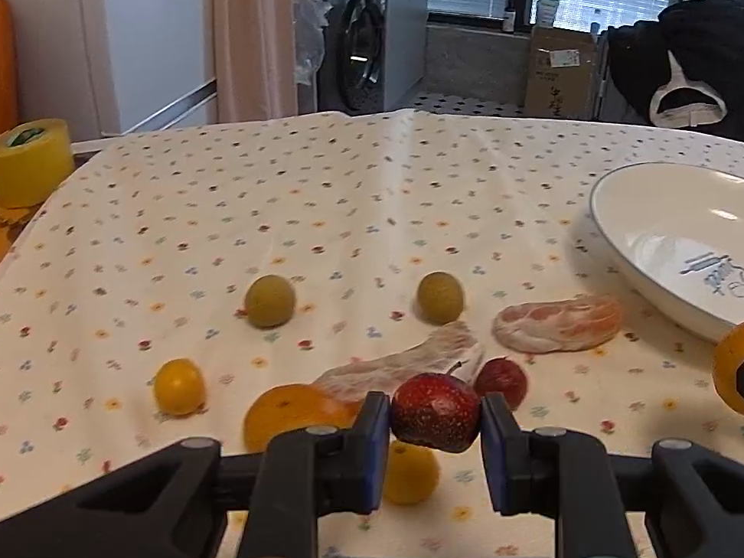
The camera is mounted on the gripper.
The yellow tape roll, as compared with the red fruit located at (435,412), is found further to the left in the image.
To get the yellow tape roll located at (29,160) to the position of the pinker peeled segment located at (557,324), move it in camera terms 38.7 centimetres right, 11.5 centimetres down and 8.8 centimetres back.
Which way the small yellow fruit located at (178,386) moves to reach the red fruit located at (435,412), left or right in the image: right.
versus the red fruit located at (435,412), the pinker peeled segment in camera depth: farther
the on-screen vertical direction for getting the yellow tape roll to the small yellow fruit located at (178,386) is down
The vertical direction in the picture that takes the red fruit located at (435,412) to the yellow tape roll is up.
